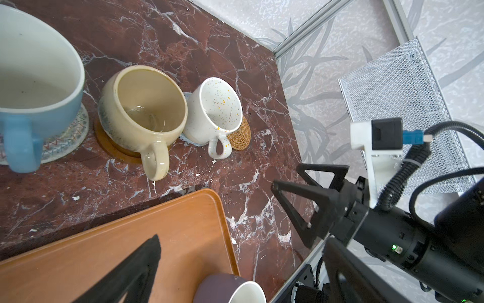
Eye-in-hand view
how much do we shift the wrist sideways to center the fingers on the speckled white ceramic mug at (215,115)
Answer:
5.0 centimetres to the left
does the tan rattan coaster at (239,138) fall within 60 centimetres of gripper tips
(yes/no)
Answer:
Yes
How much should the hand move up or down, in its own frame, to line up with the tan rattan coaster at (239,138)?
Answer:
8.0 centimetres down
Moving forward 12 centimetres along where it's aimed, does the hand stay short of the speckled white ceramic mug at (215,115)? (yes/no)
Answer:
Yes
